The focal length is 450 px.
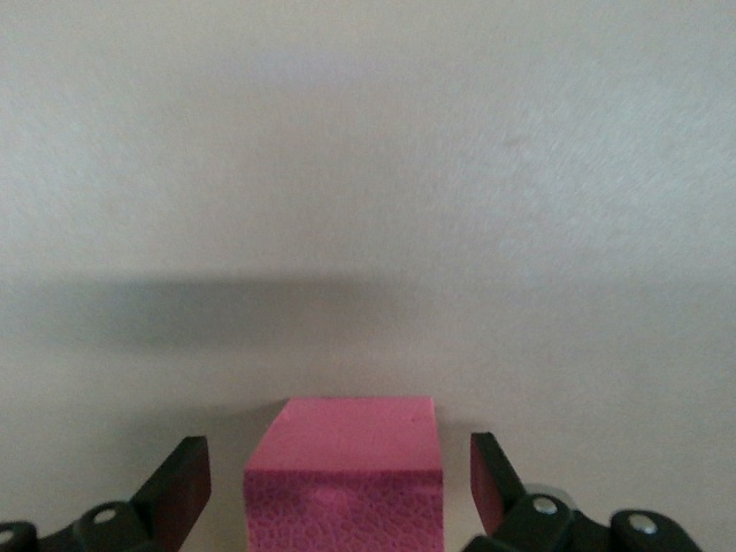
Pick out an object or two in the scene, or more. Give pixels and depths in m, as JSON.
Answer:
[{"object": "pink foam cube", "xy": [346, 476], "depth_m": 0.126}]

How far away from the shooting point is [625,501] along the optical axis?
0.18 metres

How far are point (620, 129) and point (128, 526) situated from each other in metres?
0.20

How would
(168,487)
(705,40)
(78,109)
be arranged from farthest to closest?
(78,109)
(705,40)
(168,487)

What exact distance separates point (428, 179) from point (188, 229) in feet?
0.34

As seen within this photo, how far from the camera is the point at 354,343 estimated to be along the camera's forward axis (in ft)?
0.61

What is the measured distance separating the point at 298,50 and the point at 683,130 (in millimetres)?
154

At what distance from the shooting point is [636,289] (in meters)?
0.18

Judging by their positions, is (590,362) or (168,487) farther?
(590,362)

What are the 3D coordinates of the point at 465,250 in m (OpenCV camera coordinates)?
(0.038, -0.011, 0.180)

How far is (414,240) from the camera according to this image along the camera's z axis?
0.593ft

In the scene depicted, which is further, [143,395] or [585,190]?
[143,395]

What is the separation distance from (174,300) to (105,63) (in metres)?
0.10

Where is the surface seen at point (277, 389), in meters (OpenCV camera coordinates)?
(-0.040, 0.048, 0.190)

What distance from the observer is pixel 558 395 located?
0.595 ft

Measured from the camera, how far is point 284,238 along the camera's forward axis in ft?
0.61

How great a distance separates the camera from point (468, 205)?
7.00 inches

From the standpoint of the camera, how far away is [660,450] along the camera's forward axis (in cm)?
18.0
